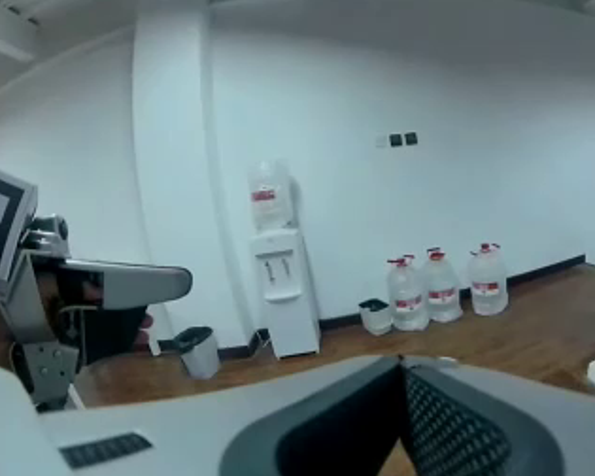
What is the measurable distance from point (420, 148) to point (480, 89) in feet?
2.343

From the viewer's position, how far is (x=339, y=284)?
83.07 inches

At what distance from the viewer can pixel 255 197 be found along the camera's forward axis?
1.845 m

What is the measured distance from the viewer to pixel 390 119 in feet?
6.121

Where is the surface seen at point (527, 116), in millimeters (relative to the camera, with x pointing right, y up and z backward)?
(1791, 1001, -1648)

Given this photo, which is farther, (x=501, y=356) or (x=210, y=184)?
(x=210, y=184)

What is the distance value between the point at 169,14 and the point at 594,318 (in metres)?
3.560

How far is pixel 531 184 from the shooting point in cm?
174.2

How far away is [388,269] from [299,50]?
1714 mm

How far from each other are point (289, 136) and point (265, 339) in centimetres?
149.1

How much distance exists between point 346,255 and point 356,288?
257 millimetres

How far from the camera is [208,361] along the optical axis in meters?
1.879

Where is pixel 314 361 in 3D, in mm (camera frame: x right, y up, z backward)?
(78, -793, -1803)

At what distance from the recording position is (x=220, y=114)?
2.014 meters

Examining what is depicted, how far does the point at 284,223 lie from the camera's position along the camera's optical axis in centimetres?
189.5

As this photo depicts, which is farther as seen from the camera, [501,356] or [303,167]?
[303,167]

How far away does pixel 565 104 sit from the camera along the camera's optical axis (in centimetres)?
154.6

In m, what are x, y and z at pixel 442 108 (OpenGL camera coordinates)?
(1.027, 0.975, -1.781)

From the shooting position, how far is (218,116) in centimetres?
201.7

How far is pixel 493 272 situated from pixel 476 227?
0.435 metres
